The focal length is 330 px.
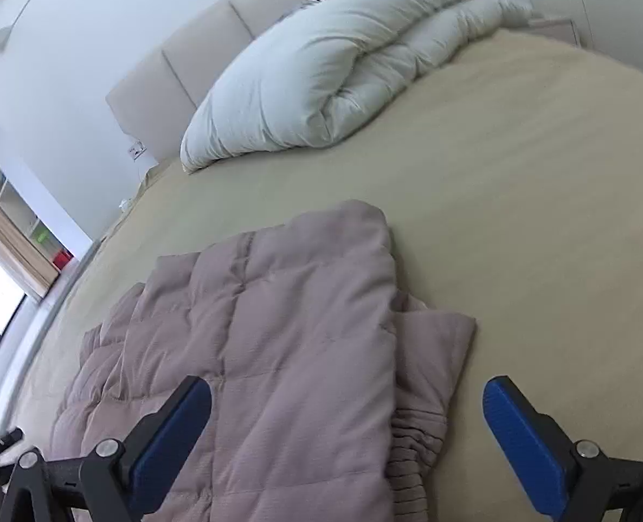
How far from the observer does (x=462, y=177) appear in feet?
0.921

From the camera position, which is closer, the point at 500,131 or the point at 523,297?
the point at 523,297

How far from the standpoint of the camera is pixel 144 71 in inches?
48.51

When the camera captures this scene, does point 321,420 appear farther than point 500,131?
No

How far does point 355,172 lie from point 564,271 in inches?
11.07

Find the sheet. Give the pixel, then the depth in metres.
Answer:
(589, 210), 0.180 metres

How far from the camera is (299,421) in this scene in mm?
150

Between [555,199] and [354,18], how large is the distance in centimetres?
48.4

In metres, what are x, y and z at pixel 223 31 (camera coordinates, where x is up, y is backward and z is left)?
(0.995, -1.140, 0.442)

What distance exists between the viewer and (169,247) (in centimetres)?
57.1

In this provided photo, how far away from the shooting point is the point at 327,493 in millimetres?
118

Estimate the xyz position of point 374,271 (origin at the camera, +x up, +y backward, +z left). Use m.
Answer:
(-0.006, -0.202, -0.032)

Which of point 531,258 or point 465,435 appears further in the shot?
point 531,258

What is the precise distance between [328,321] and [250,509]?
114 millimetres

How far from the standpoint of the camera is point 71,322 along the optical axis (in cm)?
65.2

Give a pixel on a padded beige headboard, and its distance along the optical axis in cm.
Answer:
(247,20), 111.6 cm

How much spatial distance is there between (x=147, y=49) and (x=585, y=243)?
72.31 inches

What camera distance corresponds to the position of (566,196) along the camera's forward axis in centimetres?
20.0

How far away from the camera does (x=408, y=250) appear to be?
250mm

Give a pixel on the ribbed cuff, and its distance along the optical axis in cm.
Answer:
[415, 475], 12.3 cm
